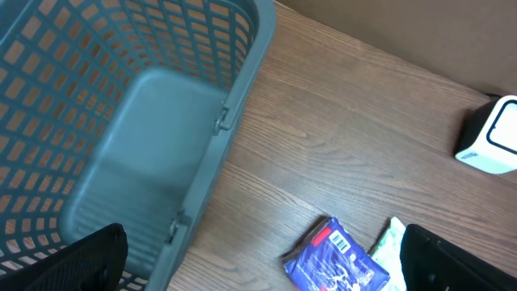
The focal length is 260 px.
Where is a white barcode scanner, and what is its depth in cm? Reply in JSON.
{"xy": [487, 148], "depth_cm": 46.6}
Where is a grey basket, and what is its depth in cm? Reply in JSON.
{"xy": [128, 73], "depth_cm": 50.1}
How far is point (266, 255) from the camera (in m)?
0.48
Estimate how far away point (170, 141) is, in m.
0.51
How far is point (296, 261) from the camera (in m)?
0.43
